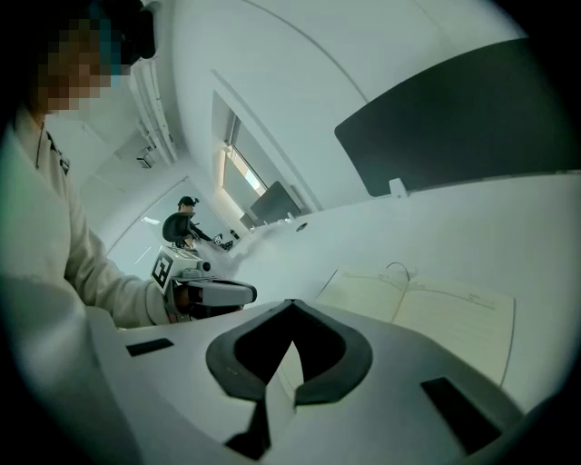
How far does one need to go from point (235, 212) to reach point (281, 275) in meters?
2.45

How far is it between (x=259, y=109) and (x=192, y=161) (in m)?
2.55

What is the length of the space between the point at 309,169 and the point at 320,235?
14.50 inches

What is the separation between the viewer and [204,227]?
2.35 m

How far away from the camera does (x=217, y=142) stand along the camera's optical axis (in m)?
1.16

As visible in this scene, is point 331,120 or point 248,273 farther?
point 248,273

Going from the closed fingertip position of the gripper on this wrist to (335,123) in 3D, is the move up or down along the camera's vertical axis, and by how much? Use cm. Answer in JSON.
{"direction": "up", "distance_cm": 45.1}

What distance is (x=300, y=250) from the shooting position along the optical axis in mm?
496

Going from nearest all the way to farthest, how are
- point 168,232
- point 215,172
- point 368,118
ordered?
point 368,118
point 168,232
point 215,172

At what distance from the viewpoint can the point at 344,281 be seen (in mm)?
266

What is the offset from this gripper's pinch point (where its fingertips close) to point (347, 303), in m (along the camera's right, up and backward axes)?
(0.106, -0.075, -0.117)

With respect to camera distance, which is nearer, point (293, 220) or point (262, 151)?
point (293, 220)

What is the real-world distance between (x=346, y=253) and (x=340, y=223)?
0.511 ft

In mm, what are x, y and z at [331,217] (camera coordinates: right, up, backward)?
(158, 64, -539)

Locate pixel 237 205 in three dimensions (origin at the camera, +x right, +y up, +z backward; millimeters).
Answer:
(-1069, 536, -2513)

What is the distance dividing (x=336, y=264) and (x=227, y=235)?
2593 millimetres

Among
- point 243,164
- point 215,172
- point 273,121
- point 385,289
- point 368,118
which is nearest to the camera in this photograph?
point 385,289

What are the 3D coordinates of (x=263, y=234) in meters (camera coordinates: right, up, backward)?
(-0.242, -0.012, -1.129)

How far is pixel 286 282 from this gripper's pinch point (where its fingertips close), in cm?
30.2

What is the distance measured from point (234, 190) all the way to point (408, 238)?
90.08 inches

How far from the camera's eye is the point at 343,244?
14.27 inches

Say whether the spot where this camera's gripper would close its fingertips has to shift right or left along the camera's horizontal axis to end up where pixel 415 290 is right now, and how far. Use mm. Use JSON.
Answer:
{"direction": "right", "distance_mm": 194}

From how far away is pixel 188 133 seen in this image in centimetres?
140.6

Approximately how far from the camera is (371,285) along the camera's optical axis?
8.60 inches

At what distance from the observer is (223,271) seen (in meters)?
0.85

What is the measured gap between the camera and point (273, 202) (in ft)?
3.08

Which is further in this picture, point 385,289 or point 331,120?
point 331,120
